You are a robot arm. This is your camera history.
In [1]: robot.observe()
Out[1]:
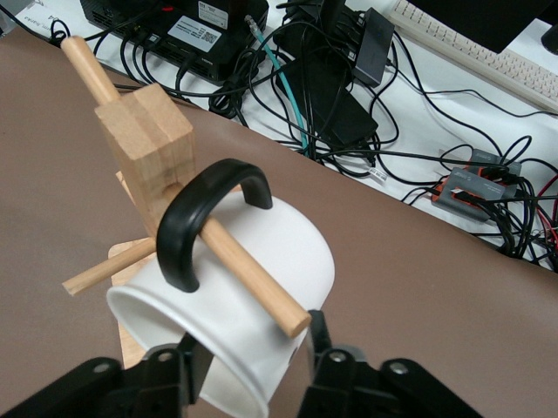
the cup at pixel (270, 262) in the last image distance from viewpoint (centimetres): 14.9
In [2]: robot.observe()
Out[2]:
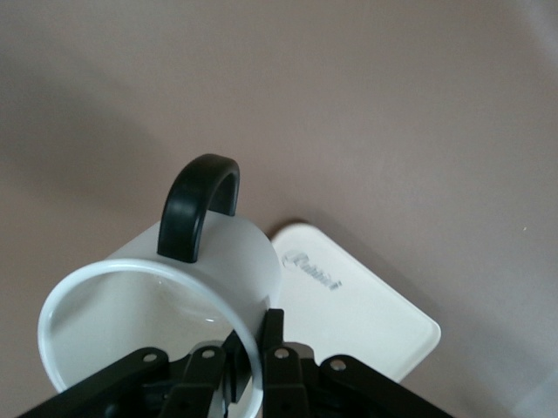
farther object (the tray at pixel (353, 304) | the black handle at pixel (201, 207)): tray
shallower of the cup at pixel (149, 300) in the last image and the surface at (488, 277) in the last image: cup at pixel (149, 300) in the last image
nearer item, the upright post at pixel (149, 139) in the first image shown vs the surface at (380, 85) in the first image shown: upright post at pixel (149, 139) in the first image shown
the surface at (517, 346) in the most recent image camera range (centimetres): 54.7
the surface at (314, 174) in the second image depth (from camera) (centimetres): 37.9
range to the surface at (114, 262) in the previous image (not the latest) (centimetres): 20.5
